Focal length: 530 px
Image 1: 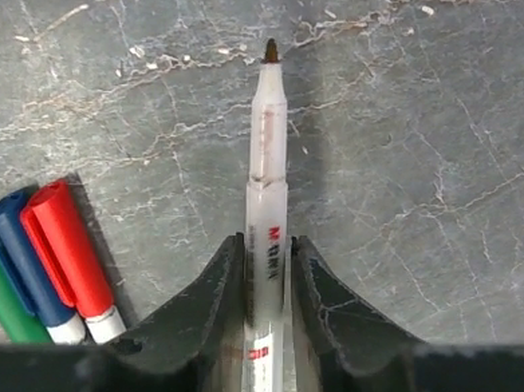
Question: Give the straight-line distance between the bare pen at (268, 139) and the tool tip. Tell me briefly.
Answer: 3.9 cm from the fingertips.

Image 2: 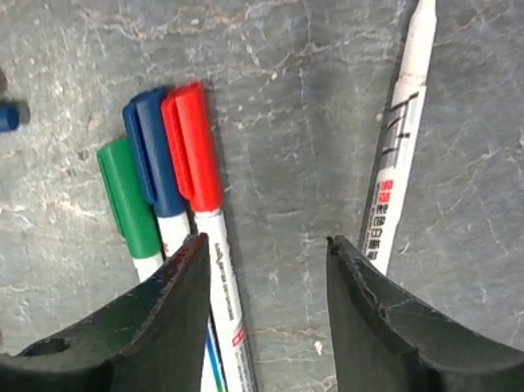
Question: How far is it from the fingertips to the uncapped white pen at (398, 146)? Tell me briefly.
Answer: Around 5.8 cm to the uncapped white pen at (398, 146).

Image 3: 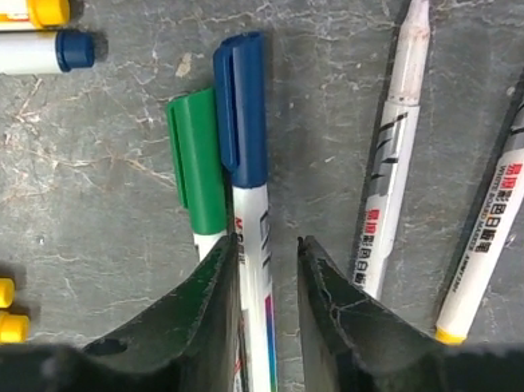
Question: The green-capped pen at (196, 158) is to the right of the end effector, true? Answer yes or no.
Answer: no

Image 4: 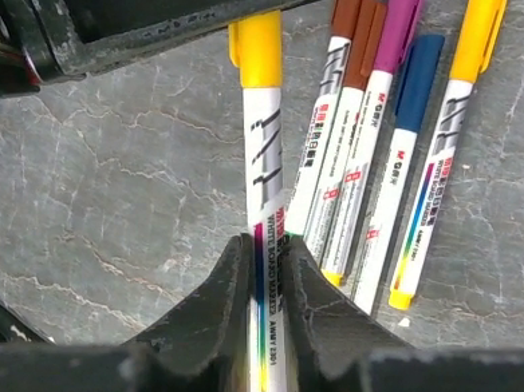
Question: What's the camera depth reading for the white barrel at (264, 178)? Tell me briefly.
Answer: That's 13.6 cm.

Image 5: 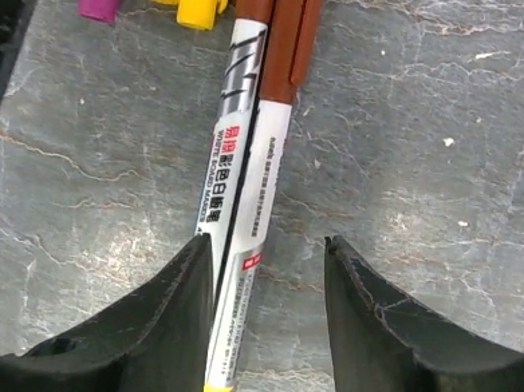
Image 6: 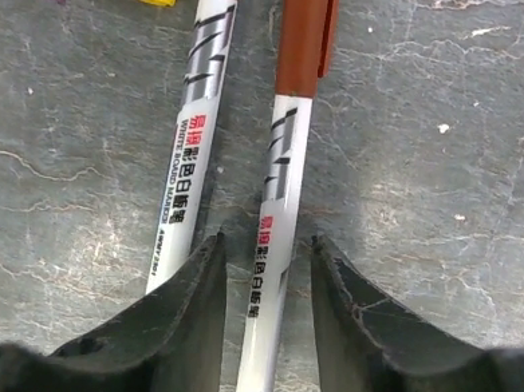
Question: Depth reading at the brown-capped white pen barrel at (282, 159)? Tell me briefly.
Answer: It's 14.0 cm away.

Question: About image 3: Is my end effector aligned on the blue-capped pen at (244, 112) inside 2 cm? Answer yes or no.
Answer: no

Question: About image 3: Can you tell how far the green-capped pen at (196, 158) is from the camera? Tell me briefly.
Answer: About 14.4 cm.

